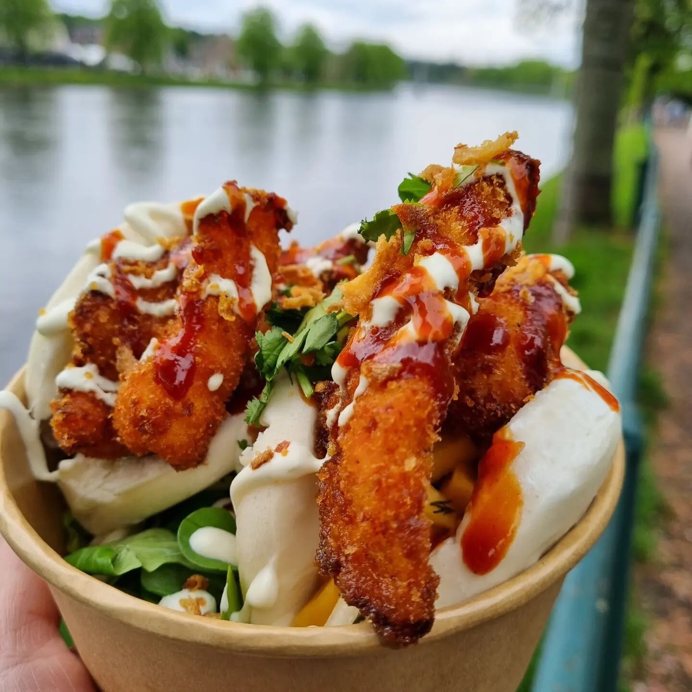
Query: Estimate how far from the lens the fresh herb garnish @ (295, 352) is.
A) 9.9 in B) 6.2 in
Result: A)
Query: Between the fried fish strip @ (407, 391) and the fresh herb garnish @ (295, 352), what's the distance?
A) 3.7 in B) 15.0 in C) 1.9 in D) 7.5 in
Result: C)
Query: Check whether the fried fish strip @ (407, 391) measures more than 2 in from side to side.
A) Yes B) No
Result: B)
